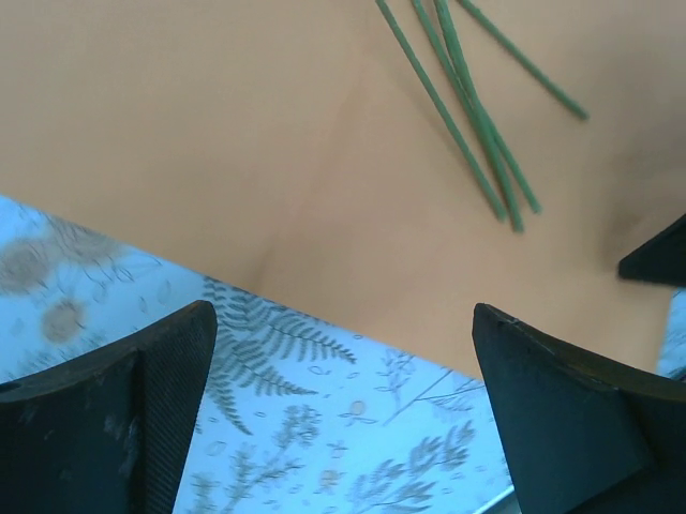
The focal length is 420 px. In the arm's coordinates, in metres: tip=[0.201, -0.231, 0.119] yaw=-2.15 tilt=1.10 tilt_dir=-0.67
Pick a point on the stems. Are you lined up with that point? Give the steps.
Stems: at (480, 119)
Spot straight below the gripper: (312, 328)
Error right in the image: about 0.112 m
Error up in the image: about 0.144 m
Image right, in the arm's axes = (cos(yaw), sin(yaw)) = (cos(-2.15), sin(-2.15)) = (-0.547, -0.837)
Image up, in the arm's axes = (-sin(yaw), cos(yaw)) = (0.837, -0.547)
Move = error right * image right + error up * image up = 0.112 * (-0.547, -0.837) + 0.144 * (0.837, -0.547) = (0.059, -0.173) m
New position = tip + move = (0.201, -0.231) + (0.059, -0.173) = (0.260, -0.404) m
Length of the move = sqrt(0.059^2 + (-0.173)^2) = 0.183 m
Lined up (within 0.02 m)? 0.183 >= 0.02, so no
